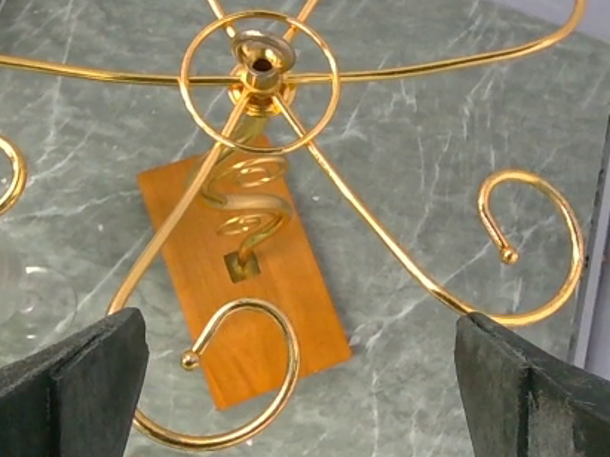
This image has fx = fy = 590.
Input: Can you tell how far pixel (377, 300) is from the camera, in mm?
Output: 521 millimeters
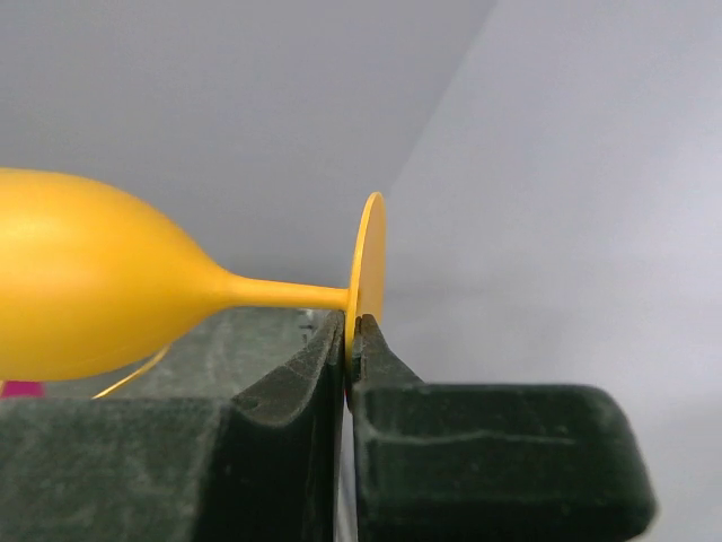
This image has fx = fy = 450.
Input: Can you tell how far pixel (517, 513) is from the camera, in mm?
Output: 32 millimeters
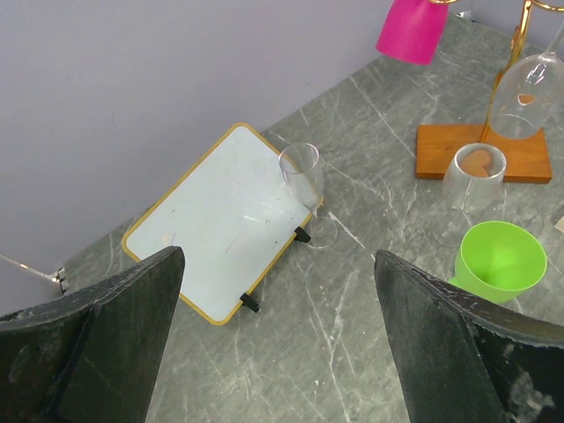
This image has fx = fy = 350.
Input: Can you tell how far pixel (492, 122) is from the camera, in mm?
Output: 452 millimeters
